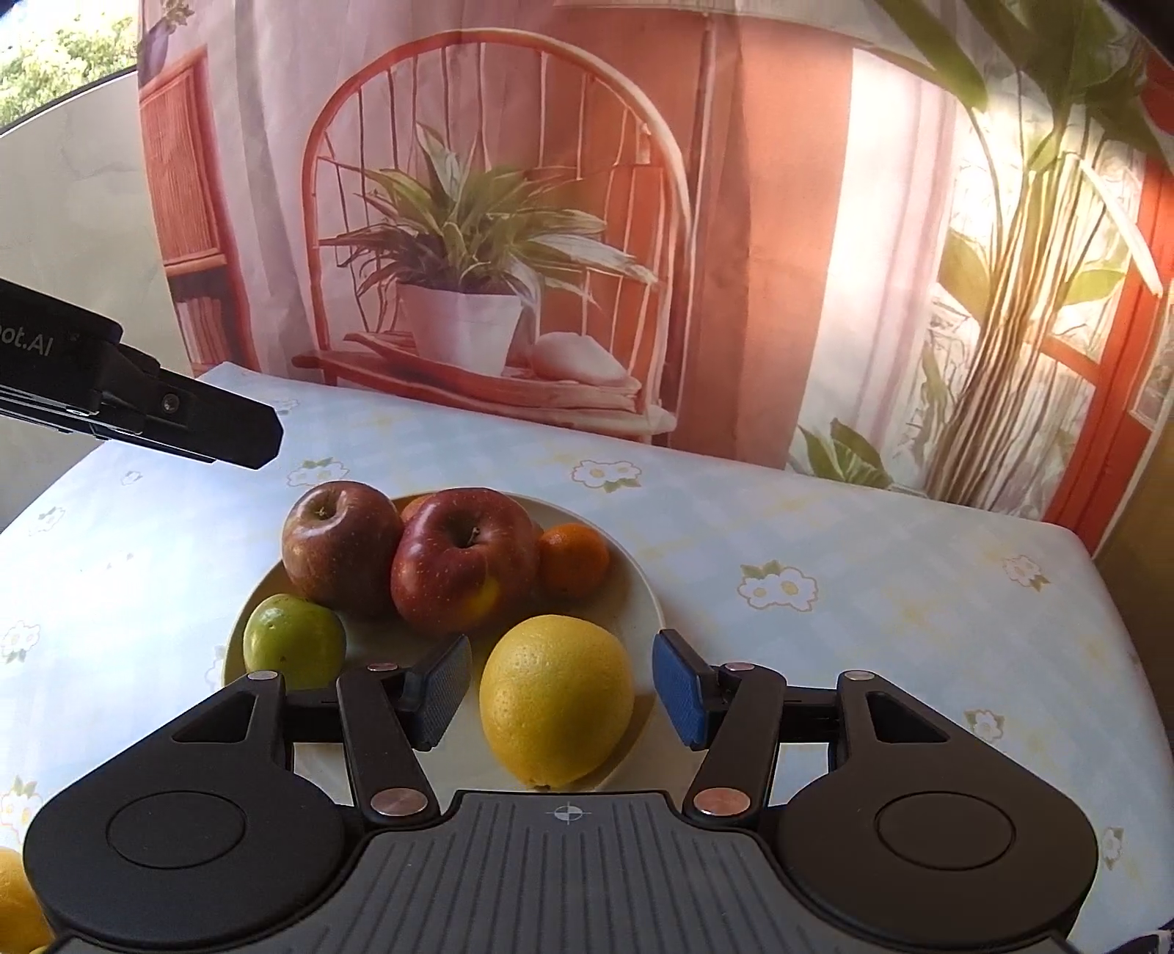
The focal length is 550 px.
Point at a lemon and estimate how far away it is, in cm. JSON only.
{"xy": [556, 684], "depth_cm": 17.0}
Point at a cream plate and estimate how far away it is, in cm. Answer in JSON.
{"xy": [625, 607], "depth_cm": 24.4}
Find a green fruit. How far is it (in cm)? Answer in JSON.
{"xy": [295, 637], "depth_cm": 19.7}
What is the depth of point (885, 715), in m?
0.07
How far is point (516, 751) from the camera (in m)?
0.17
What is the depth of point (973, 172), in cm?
26.2
